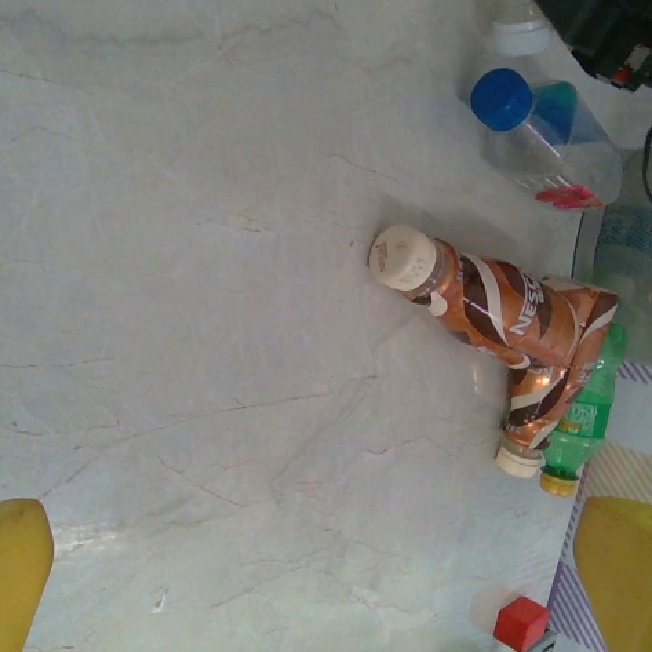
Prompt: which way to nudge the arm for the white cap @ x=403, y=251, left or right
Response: Right.

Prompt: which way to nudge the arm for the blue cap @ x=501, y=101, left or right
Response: Right.

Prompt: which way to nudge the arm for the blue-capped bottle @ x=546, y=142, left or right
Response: Right.

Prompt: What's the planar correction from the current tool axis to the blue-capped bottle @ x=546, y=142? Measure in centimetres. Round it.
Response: 14 cm to the right; 3 cm up.

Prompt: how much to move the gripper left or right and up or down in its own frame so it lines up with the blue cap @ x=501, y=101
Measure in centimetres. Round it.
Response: 11 cm to the right; 5 cm up.

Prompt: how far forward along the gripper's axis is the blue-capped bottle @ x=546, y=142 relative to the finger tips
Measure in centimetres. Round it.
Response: 27 cm.

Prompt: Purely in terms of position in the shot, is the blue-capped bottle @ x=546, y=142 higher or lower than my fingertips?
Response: Higher.

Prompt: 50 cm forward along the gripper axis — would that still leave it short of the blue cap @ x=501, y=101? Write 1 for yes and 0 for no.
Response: 0

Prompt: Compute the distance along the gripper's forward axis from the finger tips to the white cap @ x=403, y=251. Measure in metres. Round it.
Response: 0.19 m.

